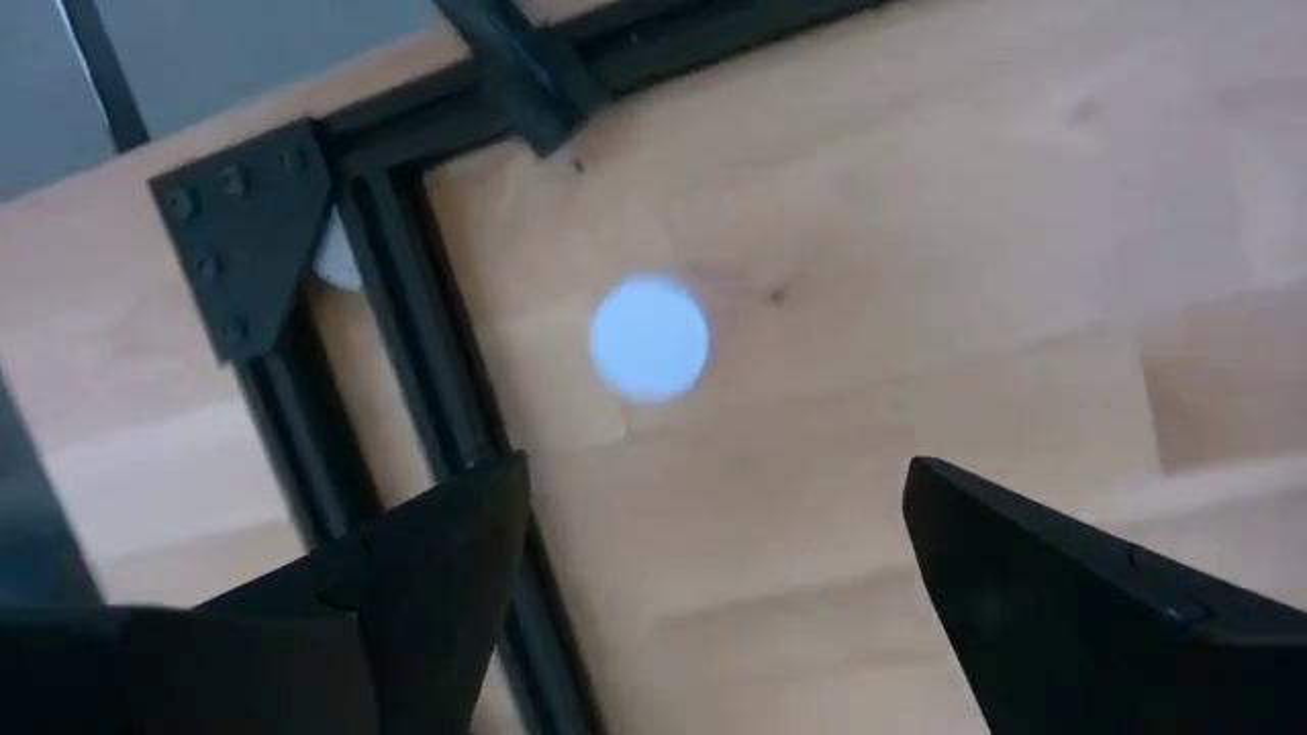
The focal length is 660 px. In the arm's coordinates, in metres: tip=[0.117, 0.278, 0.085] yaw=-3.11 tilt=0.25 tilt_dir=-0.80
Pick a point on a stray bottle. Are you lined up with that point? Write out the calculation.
Stray bottle: pixel (652, 335)
Going straight down, the gripper lands at: (748, 387)
Error right in the image: about -0.018 m
Error up in the image: about 0.022 m
Image right, in the arm's axes = (cos(yaw), sin(yaw)) = (cos(-3.11), sin(-3.11)) = (-1.000, -0.032)
Image up, in the arm's axes = (-sin(yaw), cos(yaw)) = (0.032, -1.000)
Move = error right * image right + error up * image up = -0.018 * (-1.000, -0.032) + 0.022 * (0.032, -1.000) = (0.019, -0.021) m
New position = tip + move = (0.117, 0.278) + (0.019, -0.021) = (0.136, 0.257) m
Length of the move = sqrt(0.019^2 + (-0.021)^2) = 0.028 m
Lined up (within 0.02 m)? 0.028 >= 0.02, so no
